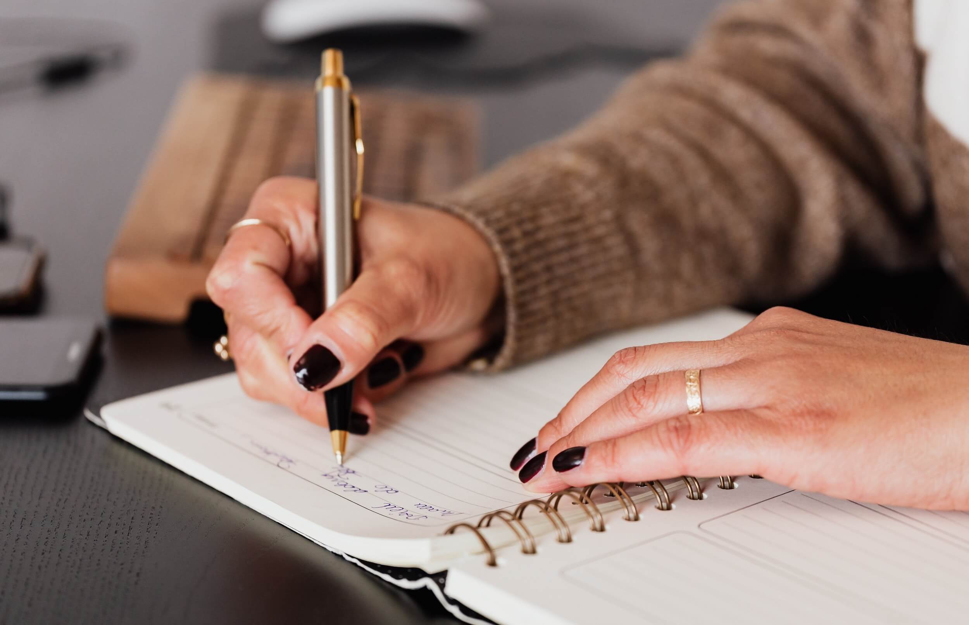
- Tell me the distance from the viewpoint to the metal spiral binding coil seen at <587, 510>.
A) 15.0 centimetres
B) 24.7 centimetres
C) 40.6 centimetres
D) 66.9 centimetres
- C)
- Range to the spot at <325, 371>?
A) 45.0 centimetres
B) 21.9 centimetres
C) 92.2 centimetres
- A)
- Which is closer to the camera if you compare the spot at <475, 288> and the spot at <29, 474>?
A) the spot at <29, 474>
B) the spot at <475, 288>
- A)
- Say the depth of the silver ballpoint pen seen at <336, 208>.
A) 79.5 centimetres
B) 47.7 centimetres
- B)
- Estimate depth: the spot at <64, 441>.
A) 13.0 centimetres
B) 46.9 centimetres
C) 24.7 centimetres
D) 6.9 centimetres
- B)
